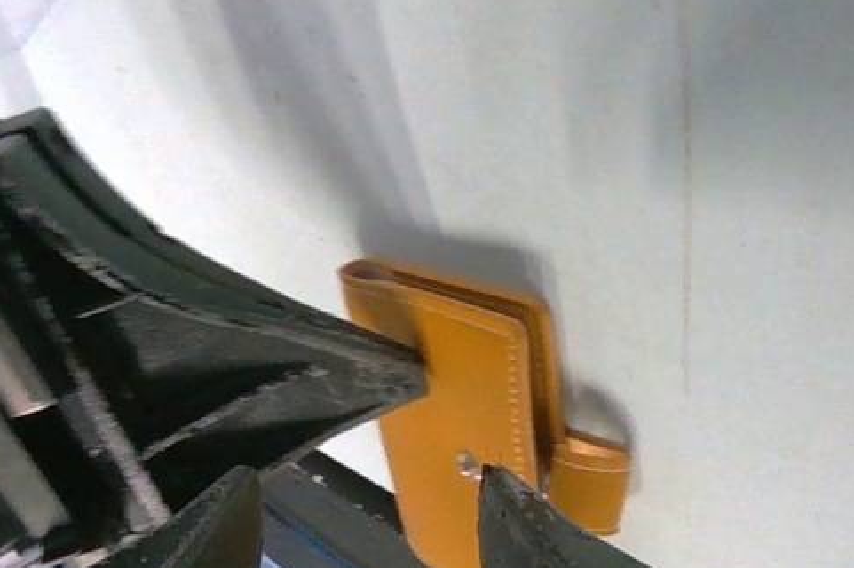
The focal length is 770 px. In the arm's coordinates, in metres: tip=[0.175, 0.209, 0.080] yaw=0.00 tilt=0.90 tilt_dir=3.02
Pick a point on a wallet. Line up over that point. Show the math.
Wallet: pixel (483, 423)
Going straight down, the gripper lands at: (593, 339)
Offset right in the image ≈ -0.017 m
Offset up in the image ≈ -0.035 m
Image right, in the arm's axes = (cos(yaw), sin(yaw)) = (cos(0.00), sin(0.00)) = (1.000, 0.000)
Image up, in the arm's axes = (-sin(yaw), cos(yaw)) = (0.000, 1.000)
Move = offset right · image right + offset up · image up = -0.017 · (1.000, 0.000) + (-0.035) · (0.000, 1.000) = (-0.017, -0.035) m
New position = tip + move = (0.175, 0.209) + (-0.017, -0.035) = (0.158, 0.174) m
Distance to move = √((-0.017)² + (-0.035)²) = 0.039 m
Already lined up (within 0.02 m)? 0.039 ≥ 0.02, so no
